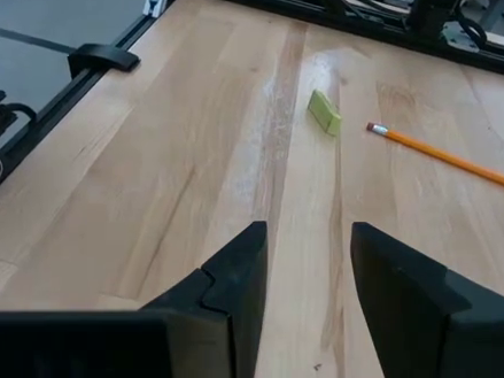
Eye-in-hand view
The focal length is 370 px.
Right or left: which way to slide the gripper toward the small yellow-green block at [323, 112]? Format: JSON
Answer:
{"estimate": "right"}
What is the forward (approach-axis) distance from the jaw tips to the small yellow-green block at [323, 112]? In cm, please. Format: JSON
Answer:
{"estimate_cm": 25.9}
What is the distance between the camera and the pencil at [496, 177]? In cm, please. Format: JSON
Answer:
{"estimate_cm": 35.6}
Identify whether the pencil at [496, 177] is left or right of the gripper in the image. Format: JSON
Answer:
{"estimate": "right"}
